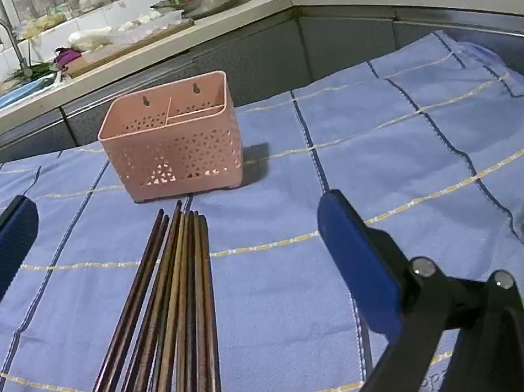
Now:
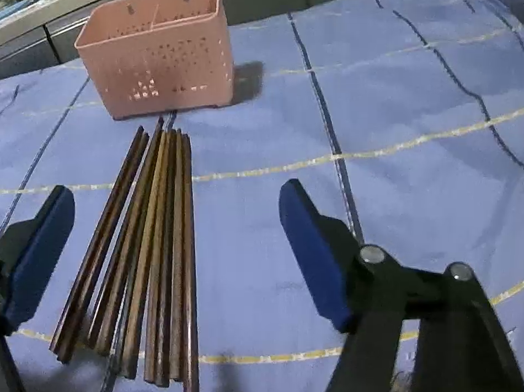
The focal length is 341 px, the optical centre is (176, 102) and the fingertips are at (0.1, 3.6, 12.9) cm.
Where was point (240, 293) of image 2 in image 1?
[255, 349]
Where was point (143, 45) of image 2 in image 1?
[160, 138]
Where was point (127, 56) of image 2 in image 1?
[146, 148]
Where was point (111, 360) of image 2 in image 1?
out of view
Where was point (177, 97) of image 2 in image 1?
[193, 182]
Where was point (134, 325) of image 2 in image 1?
[165, 379]
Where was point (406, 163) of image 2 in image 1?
[397, 227]
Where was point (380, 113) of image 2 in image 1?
[375, 183]
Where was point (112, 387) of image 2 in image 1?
out of view
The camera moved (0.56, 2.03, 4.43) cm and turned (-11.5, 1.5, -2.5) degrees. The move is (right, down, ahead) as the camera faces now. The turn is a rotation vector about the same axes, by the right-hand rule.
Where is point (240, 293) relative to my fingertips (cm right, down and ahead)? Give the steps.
Match in image 1: (255, 349)
Lens distortion: too large to triangulate
Depth ≈ 19.9 cm
Right of the camera ≈ 4.2 cm
Down from the camera ≈ 12.8 cm
From the fingertips = (right, down, depth) - fingertips = (4.2, 12.8, 19.9) - (0.1, 3.6, 12.9) = (4.1, 9.2, 7.0) cm
If I closed now, would that point be between the fingertips? no
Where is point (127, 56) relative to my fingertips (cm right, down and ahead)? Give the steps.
Match in image 1: (146, 148)
Lens distortion: small
With the camera's turn undone = (146, 148) rotated by (11.5, -1.5, 2.5) degrees = (137, 78)
Disparity in y = 78 - 56 = 22 px
Pixels from centre = 78 - 102 = -24 px
Depth = (focal length · move down - pixels from centre · move ahead) / disparity = (341 · 2.03 - (-24) · 4.43) / 22 = (692.23 - (-106.32)) / 22 = 798.55 / 22 = 36.3 cm
Right of the camera = (x - centre x) · depth / focal length = (127 - 176) · 36.3 / 341 = -5.2 cm
Down from the camera = (y - centre y) · depth / focal length = (56 - 102) · 36.3 / 341 = -4.9 cm
From the fingertips = (right, down, depth) - fingertips = (-5.2, -4.9, 36.3) - (0.1, 3.6, 12.9) = (-5.3, -8.5, 23.4) cm
If I closed now, would that point be between the fingertips? no
